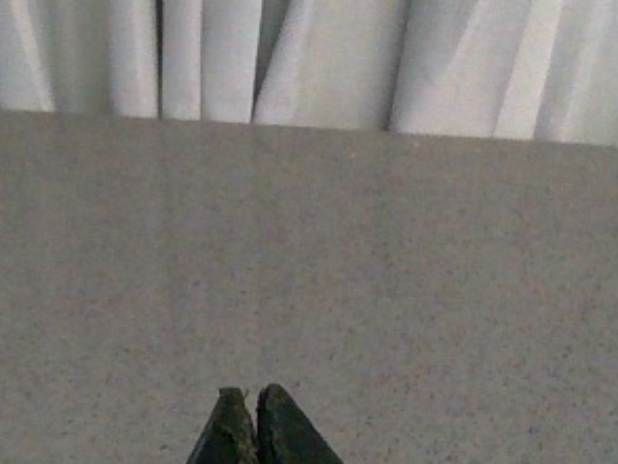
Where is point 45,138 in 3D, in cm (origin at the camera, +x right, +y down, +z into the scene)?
(-20.2, -7.2, 62.5)

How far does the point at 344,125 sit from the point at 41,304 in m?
0.303

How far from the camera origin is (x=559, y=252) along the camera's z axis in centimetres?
52.7

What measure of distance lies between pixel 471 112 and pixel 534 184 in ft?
0.235

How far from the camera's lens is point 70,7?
623mm

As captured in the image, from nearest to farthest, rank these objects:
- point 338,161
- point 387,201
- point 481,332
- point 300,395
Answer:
point 300,395, point 481,332, point 387,201, point 338,161

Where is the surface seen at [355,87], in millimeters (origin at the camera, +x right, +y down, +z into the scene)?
(34, -110, 647)

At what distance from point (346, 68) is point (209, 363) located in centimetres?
29.4

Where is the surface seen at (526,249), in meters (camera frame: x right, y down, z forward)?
(0.128, 0.011, 0.527)

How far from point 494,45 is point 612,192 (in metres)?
0.125

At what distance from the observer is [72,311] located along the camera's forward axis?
451 mm

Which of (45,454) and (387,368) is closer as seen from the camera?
(45,454)

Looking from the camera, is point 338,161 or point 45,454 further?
point 338,161

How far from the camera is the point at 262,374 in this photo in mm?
420

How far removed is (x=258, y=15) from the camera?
0.586m

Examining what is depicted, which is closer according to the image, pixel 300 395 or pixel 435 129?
pixel 300 395

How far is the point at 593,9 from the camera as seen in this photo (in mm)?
585

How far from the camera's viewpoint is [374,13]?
0.611 metres

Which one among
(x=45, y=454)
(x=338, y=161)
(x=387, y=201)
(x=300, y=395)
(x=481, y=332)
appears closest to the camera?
(x=45, y=454)

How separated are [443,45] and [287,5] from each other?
0.110 m

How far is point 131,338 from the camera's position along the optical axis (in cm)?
43.6

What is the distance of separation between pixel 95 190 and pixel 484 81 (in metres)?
0.279

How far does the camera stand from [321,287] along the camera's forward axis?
484 millimetres
